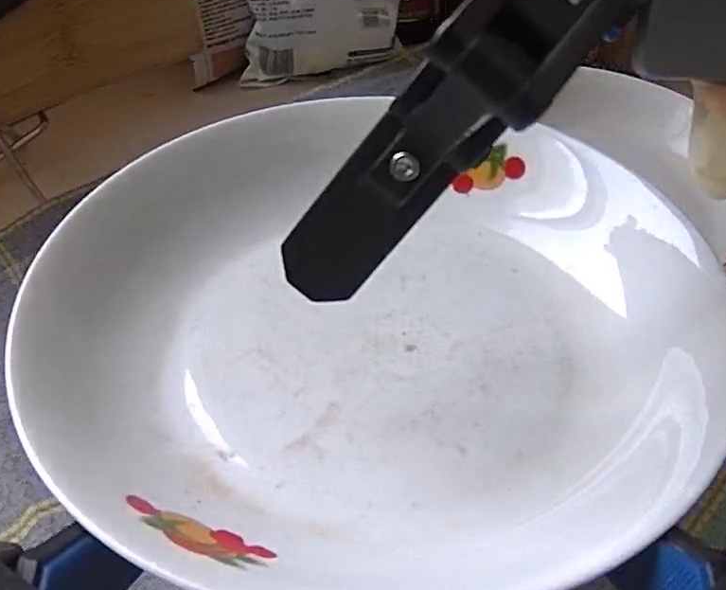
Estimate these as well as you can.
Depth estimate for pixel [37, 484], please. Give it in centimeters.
22.9 centimeters.

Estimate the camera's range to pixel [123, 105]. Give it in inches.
17.0 inches.

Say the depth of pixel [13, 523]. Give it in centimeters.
21.7 centimeters.

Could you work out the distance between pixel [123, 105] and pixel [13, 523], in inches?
11.6 inches.

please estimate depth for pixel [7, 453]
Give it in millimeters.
238 millimeters.

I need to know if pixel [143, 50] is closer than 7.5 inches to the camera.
No.

